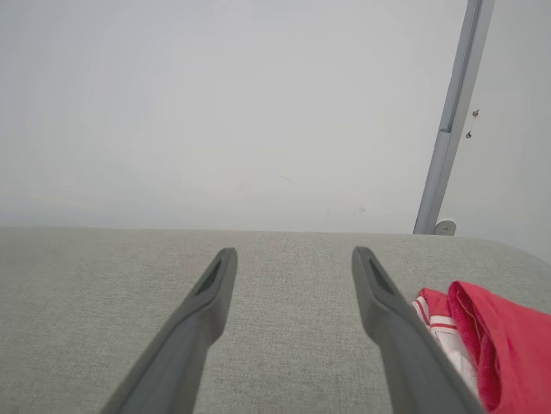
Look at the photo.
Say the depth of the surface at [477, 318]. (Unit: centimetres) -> That's 22cm.
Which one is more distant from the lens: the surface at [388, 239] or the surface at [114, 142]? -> Farther: the surface at [114, 142]
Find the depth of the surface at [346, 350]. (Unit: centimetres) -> The camera is 24cm from the surface at [346, 350].
